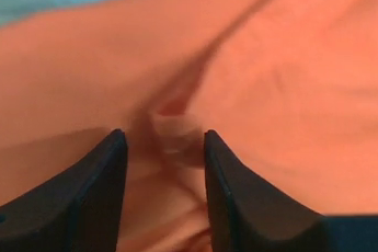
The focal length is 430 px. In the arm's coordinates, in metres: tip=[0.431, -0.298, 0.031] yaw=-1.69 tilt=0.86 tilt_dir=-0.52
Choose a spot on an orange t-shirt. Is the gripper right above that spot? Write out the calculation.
Orange t-shirt: pixel (353, 60)
Where the gripper would land: (158, 131)
Offset right in the image ~ 0.090 m
Offset up in the image ~ 0.023 m
Image right, in the arm's axes = (cos(yaw), sin(yaw)) = (cos(-1.69), sin(-1.69)) = (-0.119, -0.993)
Image up, in the arm's axes = (-sin(yaw), cos(yaw)) = (0.993, -0.119)
Move = offset right * image right + offset up * image up = 0.090 * (-0.119, -0.993) + 0.023 * (0.993, -0.119) = (0.012, -0.092) m
Goal = tip + move = (0.431, -0.298) + (0.012, -0.092) = (0.443, -0.390) m
Length of the move = sqrt(0.012**2 + (-0.092)**2) = 0.093 m
Lined up (within 0.02 m)? 0.093 >= 0.02, so no
